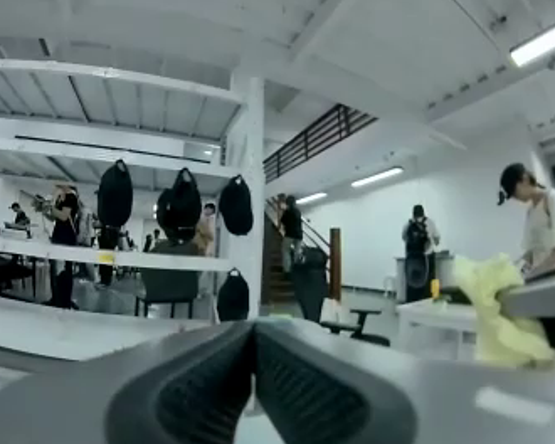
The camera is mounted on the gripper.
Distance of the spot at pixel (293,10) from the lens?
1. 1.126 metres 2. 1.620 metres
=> 2
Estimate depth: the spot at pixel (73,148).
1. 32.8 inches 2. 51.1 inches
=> 1
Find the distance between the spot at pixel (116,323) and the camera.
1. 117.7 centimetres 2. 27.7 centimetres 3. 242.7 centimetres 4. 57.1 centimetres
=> 1
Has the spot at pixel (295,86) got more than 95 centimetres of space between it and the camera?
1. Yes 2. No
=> 1
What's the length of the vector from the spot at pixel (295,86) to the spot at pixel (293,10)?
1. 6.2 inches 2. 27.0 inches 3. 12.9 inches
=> 2
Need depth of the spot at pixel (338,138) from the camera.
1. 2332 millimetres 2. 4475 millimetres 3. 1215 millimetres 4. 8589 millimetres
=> 2
